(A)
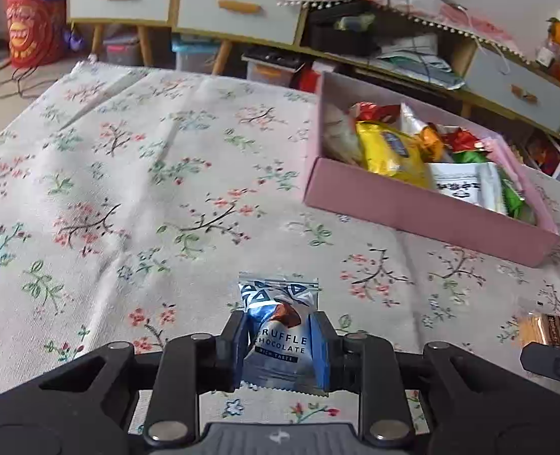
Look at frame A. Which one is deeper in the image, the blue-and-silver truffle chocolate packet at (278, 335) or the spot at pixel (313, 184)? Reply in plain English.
Between the spot at pixel (313, 184) and the blue-and-silver truffle chocolate packet at (278, 335), the object deeper in the scene is the spot at pixel (313, 184).
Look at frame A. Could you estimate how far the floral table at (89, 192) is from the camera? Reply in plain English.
In camera coordinates, the floral table at (89, 192) has a depth of 25.4 cm.
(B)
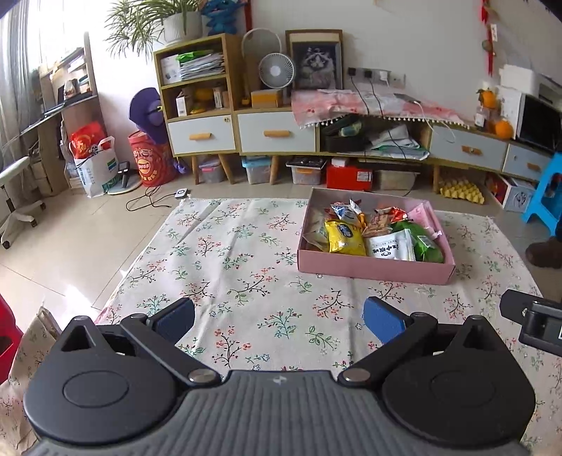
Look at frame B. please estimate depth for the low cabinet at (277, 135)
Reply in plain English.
The low cabinet at (277, 135) is at a depth of 113.3 cm.
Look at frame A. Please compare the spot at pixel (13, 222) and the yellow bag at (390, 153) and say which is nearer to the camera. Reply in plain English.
Between the spot at pixel (13, 222) and the yellow bag at (390, 153), the one that comes first in depth is the spot at pixel (13, 222).
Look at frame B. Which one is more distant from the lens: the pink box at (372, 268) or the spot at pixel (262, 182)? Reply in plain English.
Between the pink box at (372, 268) and the spot at pixel (262, 182), the greater distance from the camera belongs to the spot at pixel (262, 182).
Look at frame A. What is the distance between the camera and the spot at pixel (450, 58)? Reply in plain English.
Looking through the camera, the spot at pixel (450, 58) is about 108.0 cm away.
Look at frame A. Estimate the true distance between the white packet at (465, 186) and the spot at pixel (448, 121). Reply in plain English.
In the real scene, the white packet at (465, 186) and the spot at pixel (448, 121) are separated by 16.2 cm, point to point.
